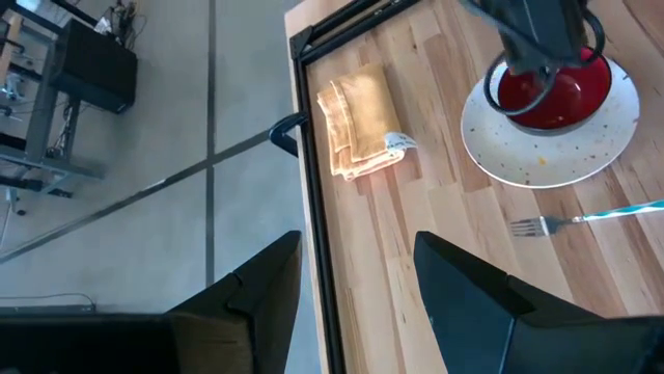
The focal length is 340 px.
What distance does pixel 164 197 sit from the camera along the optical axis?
2.453 m

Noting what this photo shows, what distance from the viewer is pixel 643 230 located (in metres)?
0.373

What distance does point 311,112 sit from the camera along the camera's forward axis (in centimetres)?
68.3

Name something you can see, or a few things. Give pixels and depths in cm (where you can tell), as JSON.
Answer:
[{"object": "red bowl", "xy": [556, 88]}, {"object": "fork", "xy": [581, 220], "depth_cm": 40.5}, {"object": "speckled plate", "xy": [581, 156], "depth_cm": 42.1}]

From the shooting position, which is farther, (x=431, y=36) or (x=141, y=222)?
(x=141, y=222)

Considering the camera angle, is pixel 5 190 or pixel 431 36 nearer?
pixel 431 36

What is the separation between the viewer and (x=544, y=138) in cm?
44.9

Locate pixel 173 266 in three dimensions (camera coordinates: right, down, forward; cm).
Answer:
(-105.2, 50.0, 218.7)

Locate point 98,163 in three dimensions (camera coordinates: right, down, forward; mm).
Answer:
(-2263, -252, 3184)

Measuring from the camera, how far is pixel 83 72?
9.184ft

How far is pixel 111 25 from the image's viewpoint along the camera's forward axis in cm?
356.6

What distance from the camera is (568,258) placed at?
0.403 meters

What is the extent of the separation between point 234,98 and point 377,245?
6.801ft

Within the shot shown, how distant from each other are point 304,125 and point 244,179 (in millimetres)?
1461

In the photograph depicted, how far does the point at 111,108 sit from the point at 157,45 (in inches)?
29.37

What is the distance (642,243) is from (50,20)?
14.563 feet

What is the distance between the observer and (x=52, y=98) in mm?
2884

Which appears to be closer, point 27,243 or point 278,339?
point 278,339
